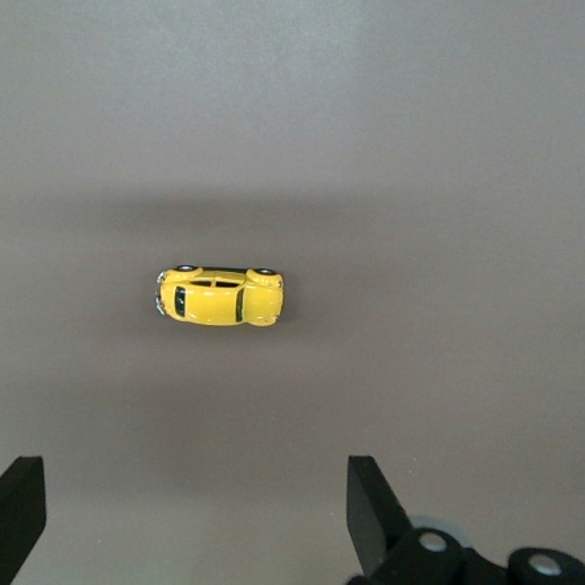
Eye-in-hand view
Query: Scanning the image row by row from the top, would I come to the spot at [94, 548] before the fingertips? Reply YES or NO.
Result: NO
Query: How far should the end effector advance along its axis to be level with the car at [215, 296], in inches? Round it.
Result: 10 inches
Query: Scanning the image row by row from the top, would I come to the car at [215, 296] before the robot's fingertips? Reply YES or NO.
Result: YES
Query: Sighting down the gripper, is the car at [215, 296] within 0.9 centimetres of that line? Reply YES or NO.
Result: NO
